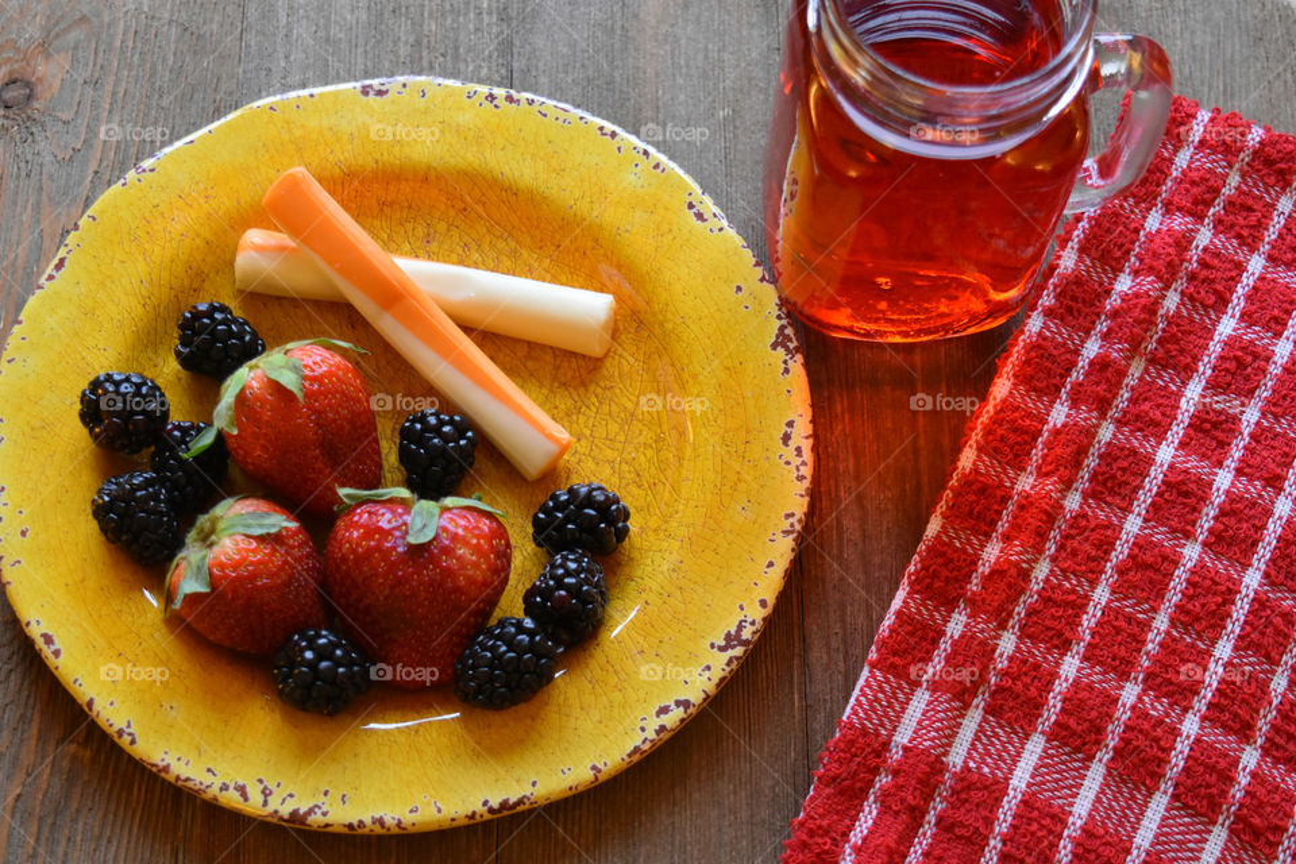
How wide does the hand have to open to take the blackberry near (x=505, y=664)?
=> About 21 millimeters.
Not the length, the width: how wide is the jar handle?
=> About 21 millimeters.
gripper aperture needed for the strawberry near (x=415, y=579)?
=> About 49 millimeters.
